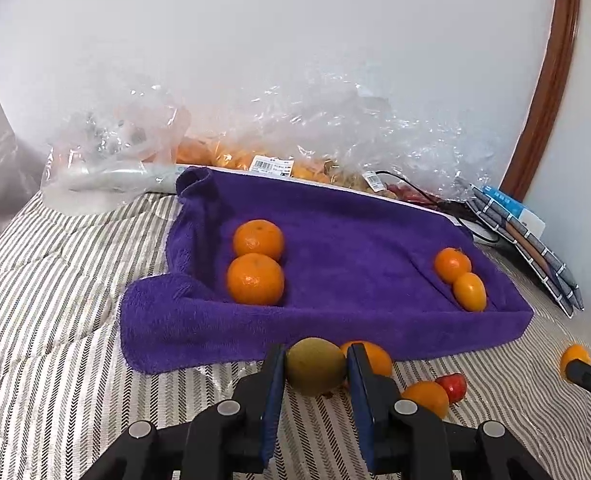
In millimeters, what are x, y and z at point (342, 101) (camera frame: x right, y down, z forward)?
(76, -240, 464)

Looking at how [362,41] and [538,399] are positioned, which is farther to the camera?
[362,41]

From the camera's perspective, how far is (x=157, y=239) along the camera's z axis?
251 millimetres

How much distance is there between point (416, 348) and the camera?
0.19 metres

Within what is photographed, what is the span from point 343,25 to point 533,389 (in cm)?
56.8

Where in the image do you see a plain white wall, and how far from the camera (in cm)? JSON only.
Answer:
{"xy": [271, 39], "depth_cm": 39.3}

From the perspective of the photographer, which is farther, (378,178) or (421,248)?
(378,178)

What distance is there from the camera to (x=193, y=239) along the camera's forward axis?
0.665 feet

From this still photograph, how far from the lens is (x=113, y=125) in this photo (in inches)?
9.83

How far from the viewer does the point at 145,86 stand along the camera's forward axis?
0.758 ft

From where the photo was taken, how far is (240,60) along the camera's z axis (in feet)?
1.31

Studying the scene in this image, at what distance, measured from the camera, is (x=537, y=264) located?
0.37m

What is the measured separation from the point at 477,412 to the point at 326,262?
184 millimetres

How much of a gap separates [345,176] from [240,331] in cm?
32.9

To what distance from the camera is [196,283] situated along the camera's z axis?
161mm

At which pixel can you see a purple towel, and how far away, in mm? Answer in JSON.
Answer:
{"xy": [344, 250], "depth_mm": 299}

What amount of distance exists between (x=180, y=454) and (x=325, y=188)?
318 millimetres

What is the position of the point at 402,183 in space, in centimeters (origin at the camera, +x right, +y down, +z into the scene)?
(18.0, -10.0, 47.7)

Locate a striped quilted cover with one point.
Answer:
[32,375]

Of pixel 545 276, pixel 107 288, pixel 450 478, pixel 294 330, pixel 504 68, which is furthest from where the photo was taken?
pixel 504 68
